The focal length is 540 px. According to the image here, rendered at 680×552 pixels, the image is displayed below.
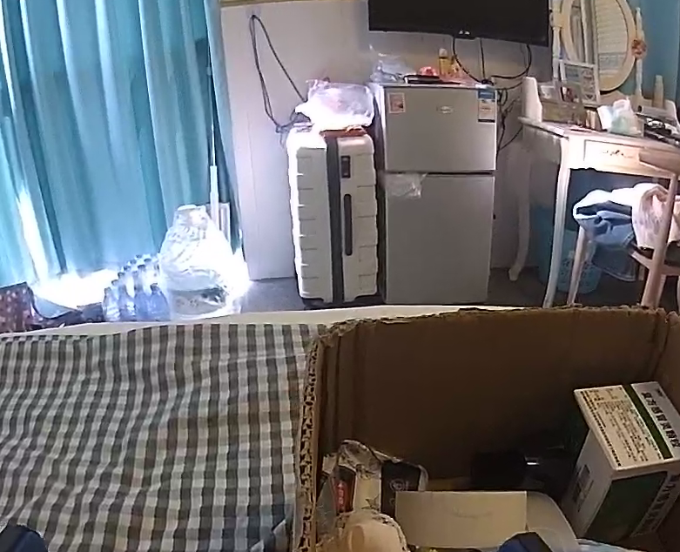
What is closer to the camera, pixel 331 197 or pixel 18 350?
pixel 18 350

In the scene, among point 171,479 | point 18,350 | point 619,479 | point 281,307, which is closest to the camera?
point 619,479

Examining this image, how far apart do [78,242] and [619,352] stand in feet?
7.63

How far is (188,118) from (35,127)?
0.67 meters

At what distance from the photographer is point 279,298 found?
6.875 ft

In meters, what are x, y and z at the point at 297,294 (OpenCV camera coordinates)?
(-0.168, 0.073, 2.119)

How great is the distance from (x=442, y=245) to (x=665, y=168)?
83.8cm

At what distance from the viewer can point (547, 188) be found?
1942 mm

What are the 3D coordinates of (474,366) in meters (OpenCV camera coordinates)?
(0.089, 0.057, 0.344)

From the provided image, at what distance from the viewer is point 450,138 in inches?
68.90

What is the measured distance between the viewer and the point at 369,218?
71.52 inches

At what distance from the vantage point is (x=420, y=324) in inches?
12.96

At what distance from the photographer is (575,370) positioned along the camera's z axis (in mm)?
350

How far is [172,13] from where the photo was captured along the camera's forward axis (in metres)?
1.90

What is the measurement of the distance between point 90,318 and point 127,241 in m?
0.54

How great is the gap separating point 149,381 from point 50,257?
6.581ft

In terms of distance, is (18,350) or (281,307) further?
(281,307)

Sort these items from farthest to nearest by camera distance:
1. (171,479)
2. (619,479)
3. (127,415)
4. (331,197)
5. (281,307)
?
(281,307) > (331,197) > (127,415) > (171,479) > (619,479)

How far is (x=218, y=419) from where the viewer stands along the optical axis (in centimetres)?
46.2

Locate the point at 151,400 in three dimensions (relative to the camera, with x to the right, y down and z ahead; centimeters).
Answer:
(-18.5, 12.0, 49.7)

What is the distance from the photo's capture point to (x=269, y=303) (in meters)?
2.06

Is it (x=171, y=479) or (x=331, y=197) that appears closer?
(x=171, y=479)

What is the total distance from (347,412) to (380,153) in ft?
5.03
